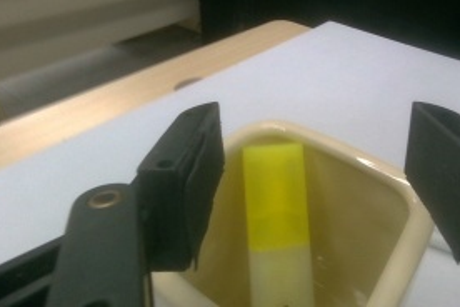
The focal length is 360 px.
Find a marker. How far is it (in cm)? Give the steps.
Pixel: (275, 199)
Opposite edges: (246, 227), (308, 223)
Apparent size = sqrt((308 - 246)^2 + (227 - 223)^2) = 62 px
Real size ≈ 2.4 cm
Depth = focal length * real size / apparent size = 360 * 2.4 / 62 = 13.9 cm
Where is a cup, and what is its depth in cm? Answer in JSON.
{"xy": [392, 199], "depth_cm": 13.0}
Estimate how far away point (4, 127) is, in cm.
35.5
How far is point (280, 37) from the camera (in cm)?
55.5
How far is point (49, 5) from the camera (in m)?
1.263
